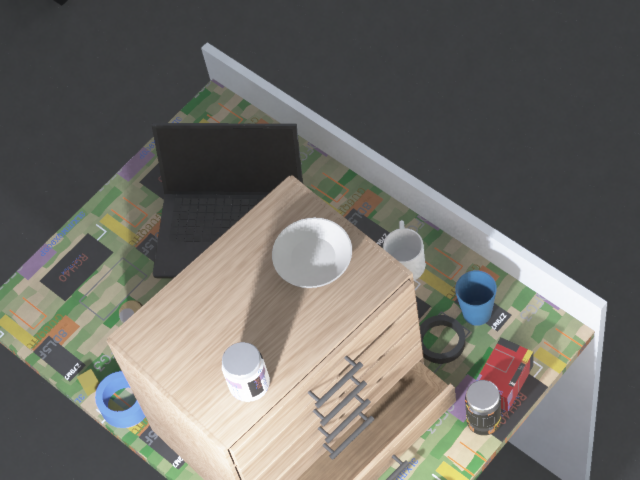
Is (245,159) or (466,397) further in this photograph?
(245,159)

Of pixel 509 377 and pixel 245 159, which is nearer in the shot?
pixel 509 377

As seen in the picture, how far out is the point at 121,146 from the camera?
470.1 cm

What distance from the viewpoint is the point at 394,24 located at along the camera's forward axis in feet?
15.806

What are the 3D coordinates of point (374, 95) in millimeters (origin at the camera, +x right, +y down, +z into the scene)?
(164, -435, 4691)

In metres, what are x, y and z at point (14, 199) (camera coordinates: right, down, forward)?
(-0.912, -0.121, 4.647)

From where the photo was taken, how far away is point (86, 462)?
4190 mm

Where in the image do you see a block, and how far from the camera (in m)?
[88,382], 3.235 m

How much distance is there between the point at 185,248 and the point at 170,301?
533mm

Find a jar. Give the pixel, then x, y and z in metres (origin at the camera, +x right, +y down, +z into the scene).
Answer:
[245, 371], at (-0.128, 0.226, 2.671)

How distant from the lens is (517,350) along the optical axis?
3.127m

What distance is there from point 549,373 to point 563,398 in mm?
451

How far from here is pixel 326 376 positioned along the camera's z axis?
9.235 ft

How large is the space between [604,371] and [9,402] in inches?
64.10

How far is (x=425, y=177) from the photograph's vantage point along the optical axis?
14.844 ft

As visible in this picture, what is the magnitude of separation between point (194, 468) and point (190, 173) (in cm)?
67.7

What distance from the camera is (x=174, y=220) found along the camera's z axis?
3.437 m

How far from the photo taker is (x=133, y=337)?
2.845 m

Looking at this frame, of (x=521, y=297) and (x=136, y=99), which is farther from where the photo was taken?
(x=136, y=99)
